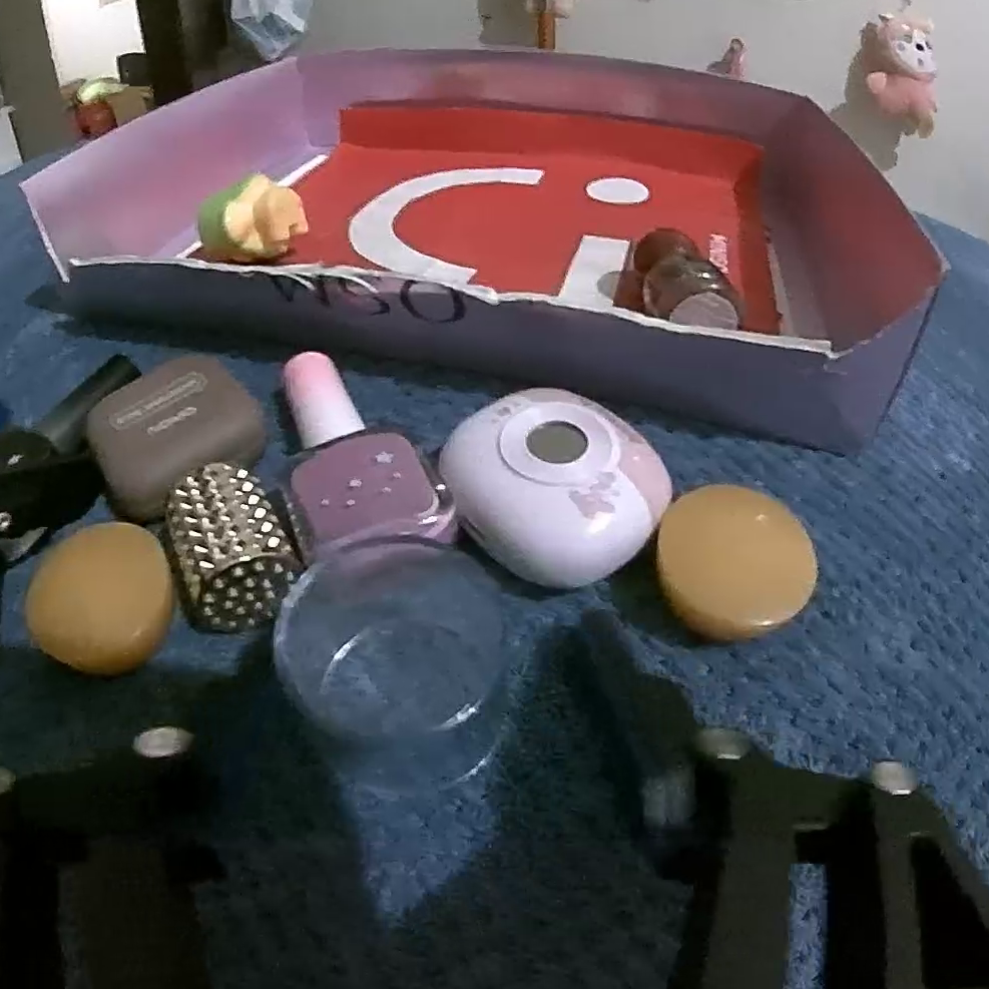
Operator: If the arm reached for the image centre instead of the green toy, which way would it be off from the green toy, right or left?
Robot: Right
Operator: Trimming the picture from its right side, which would disappear sooner: the gold studded cylinder at (232, 546) or the reddish jar?
Robot: The reddish jar
Operator: Suppose the robot is aiming for the gold studded cylinder at (232, 546) but is positioned above the reddish jar by mistake. To fix this, should it move right or left?
Robot: Left
